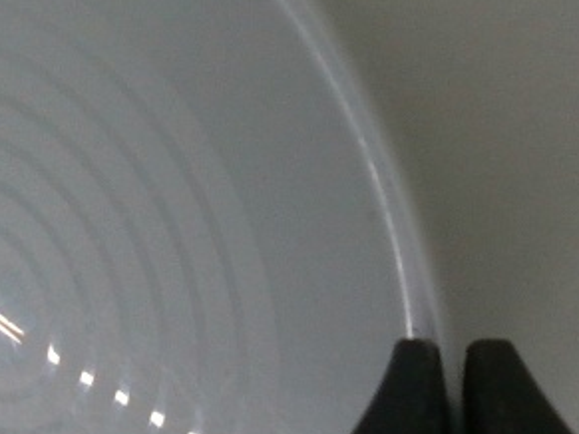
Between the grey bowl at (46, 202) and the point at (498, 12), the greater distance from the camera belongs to the grey bowl at (46, 202).
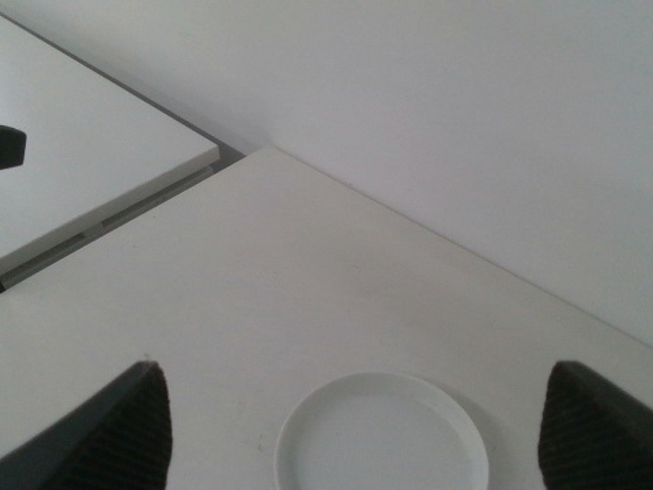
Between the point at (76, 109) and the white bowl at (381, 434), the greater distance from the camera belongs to the point at (76, 109).
